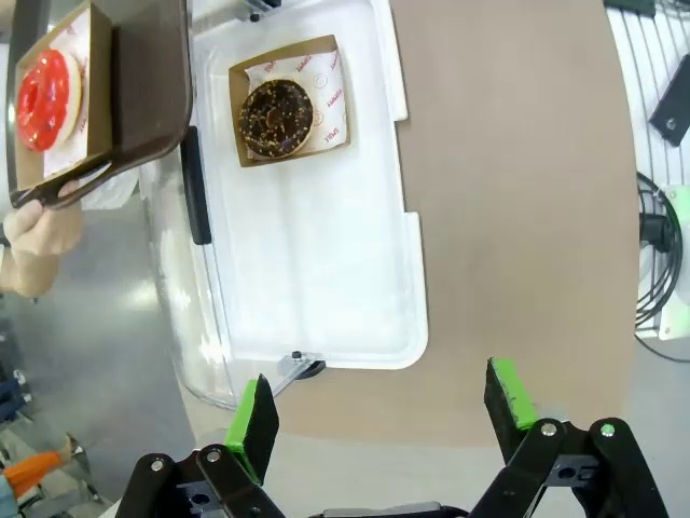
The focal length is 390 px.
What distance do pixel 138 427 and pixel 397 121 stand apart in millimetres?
2416

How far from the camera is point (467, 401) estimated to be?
455 mm

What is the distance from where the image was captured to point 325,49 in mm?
399

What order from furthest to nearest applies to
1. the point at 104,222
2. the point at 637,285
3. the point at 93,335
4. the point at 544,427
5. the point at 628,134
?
1. the point at 93,335
2. the point at 104,222
3. the point at 637,285
4. the point at 628,134
5. the point at 544,427

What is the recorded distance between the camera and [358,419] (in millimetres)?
509

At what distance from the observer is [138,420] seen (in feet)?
6.65

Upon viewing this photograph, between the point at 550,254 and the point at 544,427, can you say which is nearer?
the point at 544,427

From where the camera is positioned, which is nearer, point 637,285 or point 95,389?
point 637,285

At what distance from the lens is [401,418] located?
48.9 cm

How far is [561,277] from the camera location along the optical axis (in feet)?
1.28

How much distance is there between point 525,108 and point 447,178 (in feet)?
0.39

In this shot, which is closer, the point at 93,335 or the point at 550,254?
the point at 550,254

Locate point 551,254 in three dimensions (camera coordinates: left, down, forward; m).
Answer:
(-0.228, -0.011, 0.390)

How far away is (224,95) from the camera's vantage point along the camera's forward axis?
1.472 feet

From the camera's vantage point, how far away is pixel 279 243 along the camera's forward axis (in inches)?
18.73

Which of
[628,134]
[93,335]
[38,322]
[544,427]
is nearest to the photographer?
[544,427]

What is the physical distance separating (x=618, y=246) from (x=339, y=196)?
32.7 centimetres

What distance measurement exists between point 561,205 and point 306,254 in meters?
0.30

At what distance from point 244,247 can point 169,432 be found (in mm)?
1963

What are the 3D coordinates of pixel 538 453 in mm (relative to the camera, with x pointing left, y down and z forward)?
(-52, 50, 87)

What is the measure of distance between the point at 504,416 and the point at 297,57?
42.9 centimetres

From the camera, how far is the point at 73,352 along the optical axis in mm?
2136

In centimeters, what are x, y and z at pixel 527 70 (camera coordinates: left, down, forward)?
(-19.8, -20.9, 35.4)
